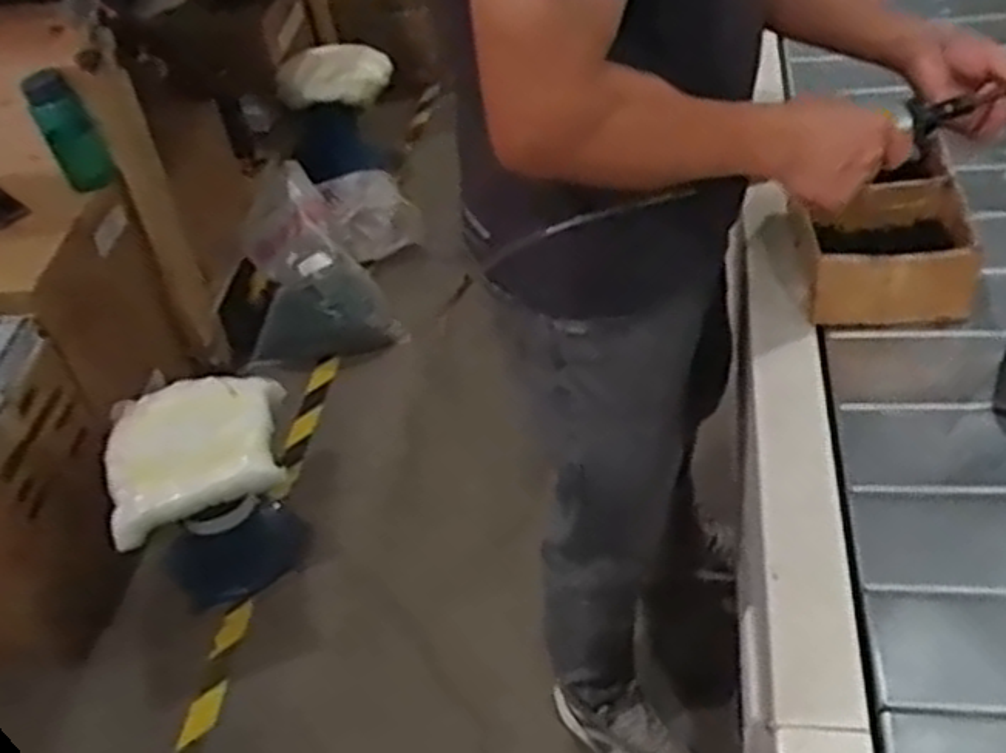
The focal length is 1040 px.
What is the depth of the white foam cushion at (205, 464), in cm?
170.5
